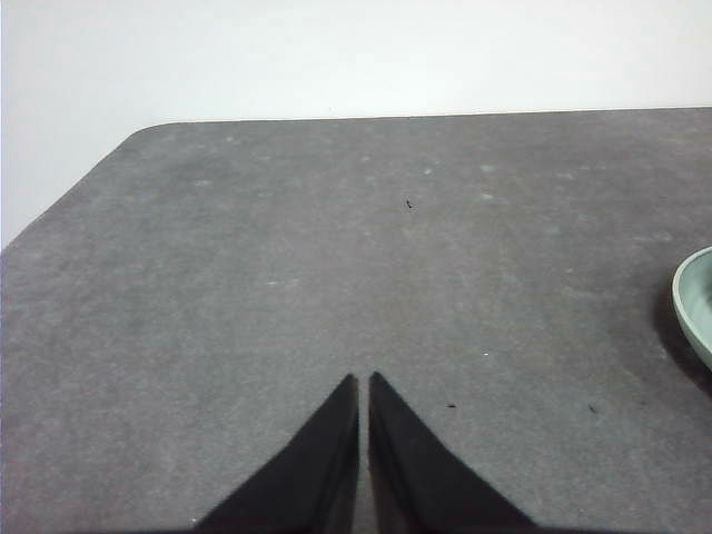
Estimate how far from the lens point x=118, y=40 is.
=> around 63.3cm
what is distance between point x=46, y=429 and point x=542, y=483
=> around 24.5cm
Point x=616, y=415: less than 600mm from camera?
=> yes
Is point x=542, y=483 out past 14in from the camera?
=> no
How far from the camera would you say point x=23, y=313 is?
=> around 34.1cm
